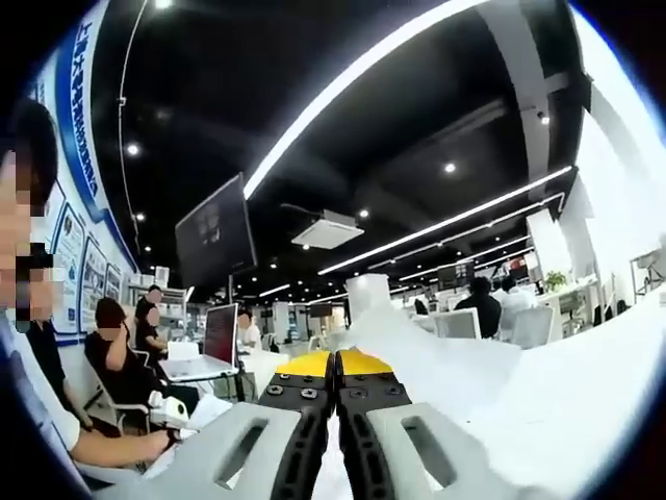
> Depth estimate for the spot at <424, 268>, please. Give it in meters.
5.58 m
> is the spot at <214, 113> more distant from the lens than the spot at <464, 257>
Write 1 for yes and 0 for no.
0
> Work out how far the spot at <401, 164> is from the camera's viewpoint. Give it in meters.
2.68 m
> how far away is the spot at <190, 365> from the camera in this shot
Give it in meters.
0.65 m
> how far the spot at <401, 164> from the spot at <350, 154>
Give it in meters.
0.72 m
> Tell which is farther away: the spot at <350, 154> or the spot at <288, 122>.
the spot at <350, 154>
